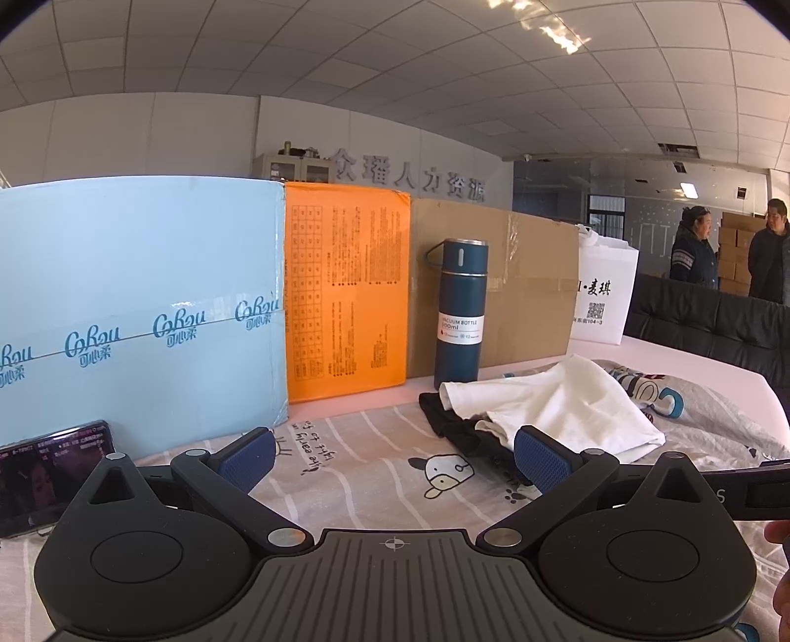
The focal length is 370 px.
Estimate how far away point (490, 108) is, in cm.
368.7
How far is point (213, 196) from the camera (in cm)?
30.2
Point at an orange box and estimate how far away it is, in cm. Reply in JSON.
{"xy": [346, 235], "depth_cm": 47.2}
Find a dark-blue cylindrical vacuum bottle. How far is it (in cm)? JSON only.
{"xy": [464, 266], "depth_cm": 49.1}
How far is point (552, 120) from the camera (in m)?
3.724
